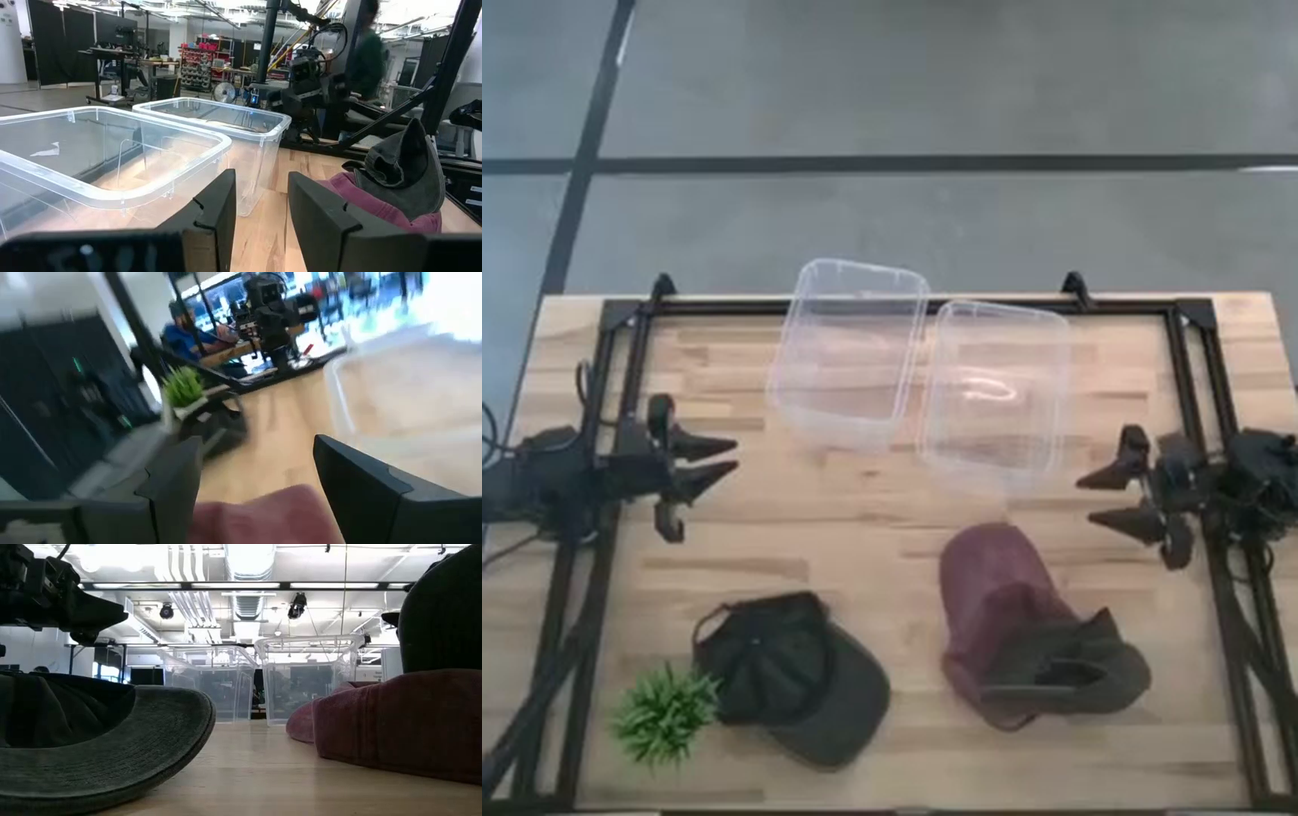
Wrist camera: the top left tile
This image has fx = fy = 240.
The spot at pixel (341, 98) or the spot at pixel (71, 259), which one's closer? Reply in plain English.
The spot at pixel (71, 259) is nearer the lens.
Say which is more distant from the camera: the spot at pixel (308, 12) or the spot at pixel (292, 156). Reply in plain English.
Probably the spot at pixel (308, 12).
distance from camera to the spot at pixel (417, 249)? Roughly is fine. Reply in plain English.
Maybe 0.04 metres.
